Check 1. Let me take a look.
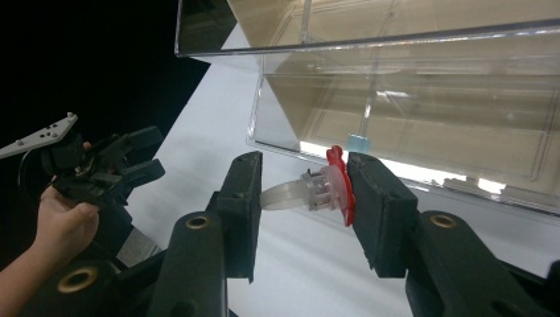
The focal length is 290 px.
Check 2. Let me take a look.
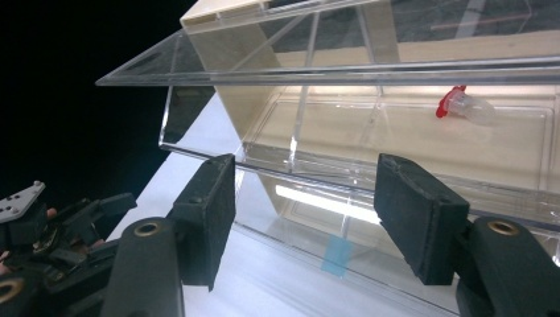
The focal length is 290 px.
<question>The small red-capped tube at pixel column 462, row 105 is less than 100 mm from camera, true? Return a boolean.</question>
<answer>False</answer>
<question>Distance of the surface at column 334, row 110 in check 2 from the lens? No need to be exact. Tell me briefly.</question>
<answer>Estimated at 272 mm.</answer>
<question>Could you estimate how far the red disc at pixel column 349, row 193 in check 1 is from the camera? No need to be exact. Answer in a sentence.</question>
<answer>I'd estimate 94 mm.</answer>
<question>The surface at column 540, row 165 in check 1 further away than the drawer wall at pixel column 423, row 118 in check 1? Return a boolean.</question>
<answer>False</answer>
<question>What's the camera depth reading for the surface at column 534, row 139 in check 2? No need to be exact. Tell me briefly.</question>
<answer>About 178 mm.</answer>
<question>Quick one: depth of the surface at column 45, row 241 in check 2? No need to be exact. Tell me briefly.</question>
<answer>Somewhere near 317 mm.</answer>
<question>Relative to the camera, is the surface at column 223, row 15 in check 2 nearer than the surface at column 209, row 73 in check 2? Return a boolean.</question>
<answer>False</answer>
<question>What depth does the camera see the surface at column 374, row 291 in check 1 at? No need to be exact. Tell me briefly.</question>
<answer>Roughly 263 mm.</answer>
